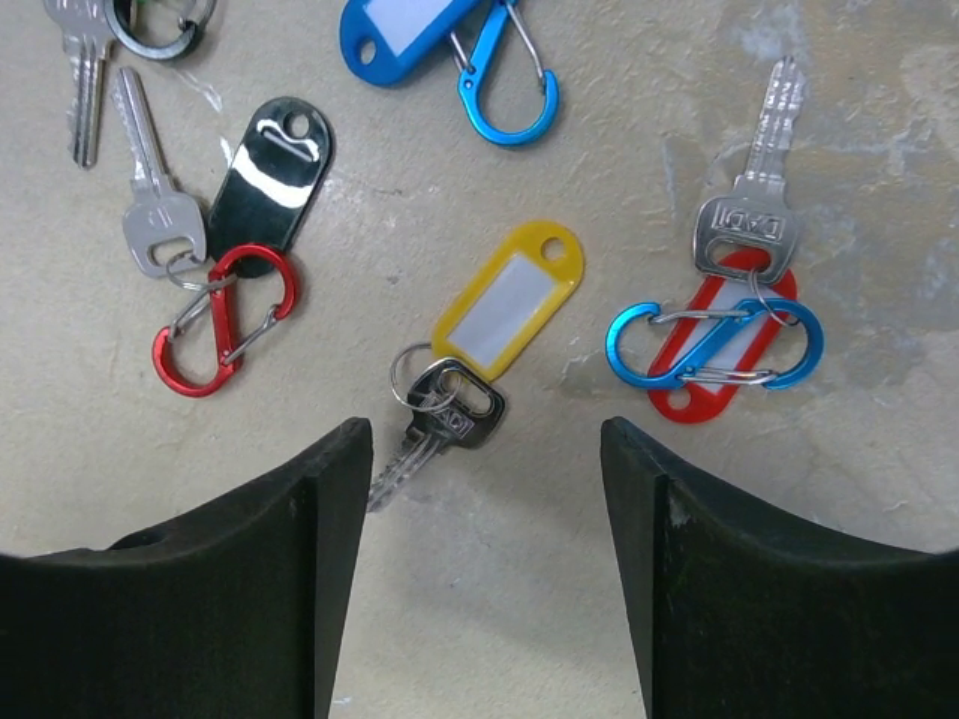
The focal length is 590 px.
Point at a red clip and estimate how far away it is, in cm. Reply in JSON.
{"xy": [170, 363], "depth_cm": 16.6}
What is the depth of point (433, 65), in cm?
14.4
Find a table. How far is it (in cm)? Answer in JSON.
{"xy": [839, 465], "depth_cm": 15.8}
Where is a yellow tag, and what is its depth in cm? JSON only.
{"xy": [507, 312], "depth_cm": 15.4}
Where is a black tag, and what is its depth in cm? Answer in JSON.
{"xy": [270, 158], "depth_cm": 15.1}
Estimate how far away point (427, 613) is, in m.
0.178
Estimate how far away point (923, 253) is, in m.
0.145
